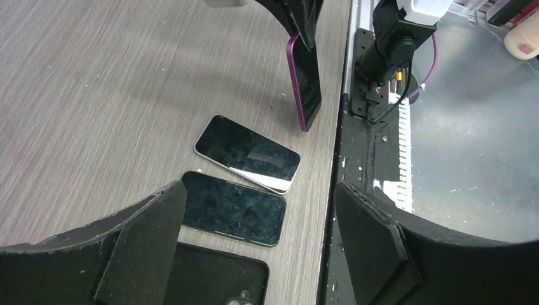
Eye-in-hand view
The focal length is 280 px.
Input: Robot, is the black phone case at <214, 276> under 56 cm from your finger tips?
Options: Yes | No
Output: Yes
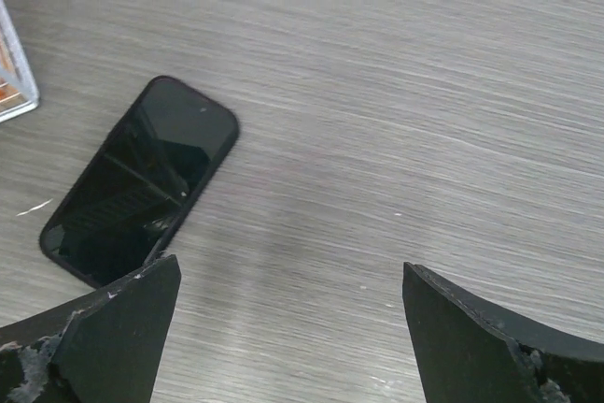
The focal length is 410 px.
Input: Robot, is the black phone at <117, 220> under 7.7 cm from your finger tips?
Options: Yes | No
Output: No
